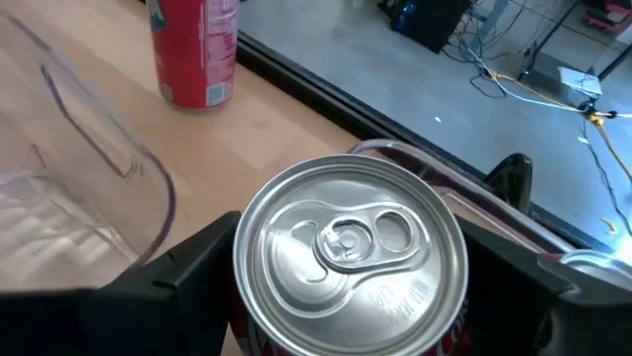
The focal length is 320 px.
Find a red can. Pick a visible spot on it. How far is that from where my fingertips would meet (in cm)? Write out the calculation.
Where the fingertips would meet: at (346, 233), depth ≈ 10.9 cm
Red can: at (197, 54), depth ≈ 24.4 cm
Ahead = object depth - fingertip depth = 24.4 - 10.9 = 13.5 cm
Right of the fingertips ≈ -10.0 cm
Down from the fingertips ≈ -11.3 cm
Distance = √(ahead² + right² + down²) = √(13.5² + (-10.0)² + (-11.3)²) = 20.2 cm
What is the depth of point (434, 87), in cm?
209.5
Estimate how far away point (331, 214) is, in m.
0.078
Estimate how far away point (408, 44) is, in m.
2.414
